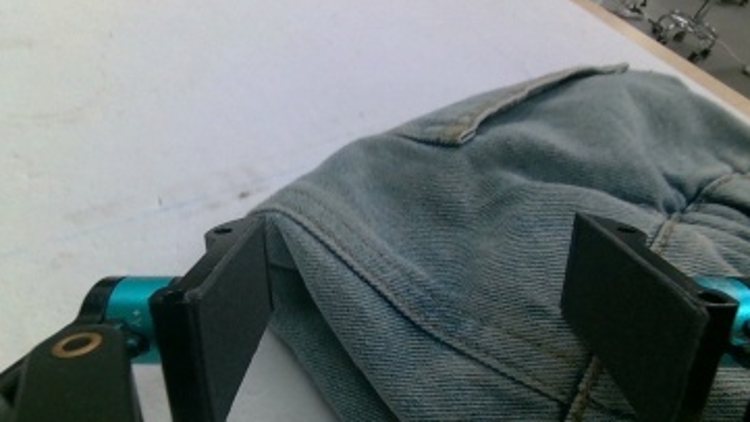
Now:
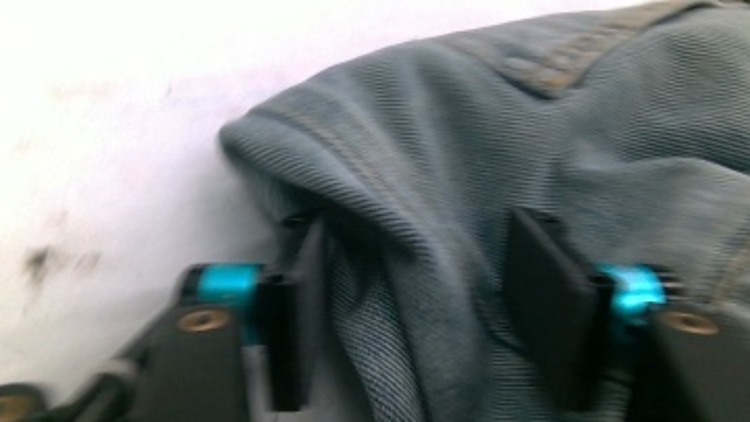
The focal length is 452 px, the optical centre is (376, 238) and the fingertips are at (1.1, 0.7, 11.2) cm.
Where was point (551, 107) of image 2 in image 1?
[461, 153]
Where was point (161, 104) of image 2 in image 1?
[156, 212]
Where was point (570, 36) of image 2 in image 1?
[476, 104]
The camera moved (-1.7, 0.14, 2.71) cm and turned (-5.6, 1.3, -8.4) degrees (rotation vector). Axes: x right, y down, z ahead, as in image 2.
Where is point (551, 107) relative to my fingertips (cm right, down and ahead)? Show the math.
Same point in image 1: (461, 153)
Lens distortion: small
With the camera's turn undone = (461, 153) rotated by (5.6, -1.3, 8.4) degrees = (467, 120)
Shift in x = 467 - 551 = -84 px
Pixels from centre = 467 - 376 = 91 px
Depth = (focal length × move right - pixels from centre × move ahead) / shift = (452 × (-1.7) - 91 × 2.71) / (-84) = (-768.4 - 246.61) / (-84) = -1015.01 / (-84) = 12.1 cm
Right of the camera = (x - centre x) × depth / focal length = (551 - 376) × 12.1 / 452 = 4.7 cm
Down from the camera = (y - centre y) × depth / focal length = (107 - 238) × 12.1 / 452 = -3.5 cm
Offset = (right, down, depth) - fingertips = (4.7, -3.5, 12.1) - (1.1, 0.7, 11.2) = (3.6, -4.2, 0.9) cm
Between the fingers? no
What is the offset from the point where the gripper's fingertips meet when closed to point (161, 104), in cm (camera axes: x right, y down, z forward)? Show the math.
Same point in image 1: (156, 212)
Lens distortion: small
With the camera's turn undone = (156, 212) rotated by (5.6, -1.3, 8.4) degrees = (150, 133)
Shift in y = 133 - 104 = 29 px
Pixels from centre = 133 - 238 = -105 px
Depth = (focal length × move down - pixels from centre × move ahead) / shift = (452 × 0.14 - (-105) × 2.71) / 29 = (63.28 - (-284.55)) / 29 = 347.83 / 29 = 12.0 cm
Right of the camera = (x - centre x) × depth / focal length = (161 - 376) × 12.0 / 452 = -5.7 cm
Down from the camera = (y - centre y) × depth / focal length = (104 - 238) × 12.0 / 452 = -3.6 cm
Offset = (right, down, depth) - fingertips = (-5.7, -3.6, 12.0) - (1.1, 0.7, 11.2) = (-6.8, -4.3, 0.8) cm
Between the fingers? no
